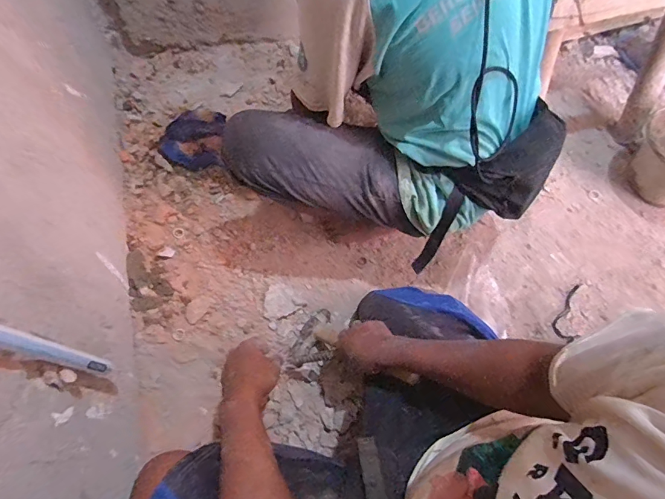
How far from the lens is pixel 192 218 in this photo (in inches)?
38.91

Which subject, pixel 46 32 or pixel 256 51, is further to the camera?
pixel 256 51

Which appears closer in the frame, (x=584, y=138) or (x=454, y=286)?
(x=454, y=286)

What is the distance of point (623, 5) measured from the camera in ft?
2.48

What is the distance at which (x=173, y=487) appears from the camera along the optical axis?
468 millimetres

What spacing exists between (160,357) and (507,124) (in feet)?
2.50

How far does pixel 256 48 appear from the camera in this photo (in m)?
1.27

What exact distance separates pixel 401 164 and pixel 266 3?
803 millimetres

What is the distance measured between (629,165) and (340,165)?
885 millimetres

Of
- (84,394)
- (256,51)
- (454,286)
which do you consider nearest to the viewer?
(84,394)

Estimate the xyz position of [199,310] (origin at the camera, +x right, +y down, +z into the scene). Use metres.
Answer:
(-0.278, 0.128, 0.878)

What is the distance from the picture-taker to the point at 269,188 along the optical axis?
68.3 cm

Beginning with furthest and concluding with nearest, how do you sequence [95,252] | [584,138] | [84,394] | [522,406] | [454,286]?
[584,138] > [454,286] > [95,252] > [84,394] > [522,406]

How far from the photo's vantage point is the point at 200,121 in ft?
3.32

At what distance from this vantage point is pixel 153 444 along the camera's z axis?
777 millimetres

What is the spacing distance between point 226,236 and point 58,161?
0.35 metres

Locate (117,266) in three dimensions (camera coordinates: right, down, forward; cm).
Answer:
(-42.7, 3.5, 84.6)

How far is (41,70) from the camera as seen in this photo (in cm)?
74.0

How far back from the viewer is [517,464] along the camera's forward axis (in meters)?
0.30

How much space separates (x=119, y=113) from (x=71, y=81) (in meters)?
0.23

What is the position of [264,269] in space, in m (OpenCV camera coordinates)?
(-0.151, 0.045, 0.943)

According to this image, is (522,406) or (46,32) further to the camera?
(46,32)

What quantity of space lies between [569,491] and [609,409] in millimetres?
58
